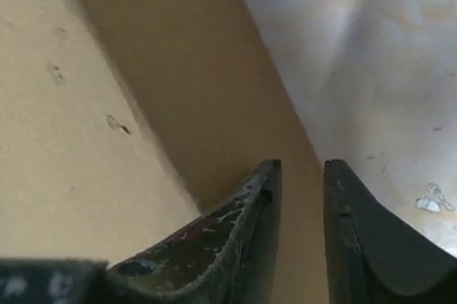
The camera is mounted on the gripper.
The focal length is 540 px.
The gap between the jaw tips and the box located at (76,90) is about 6.0 centimeters.
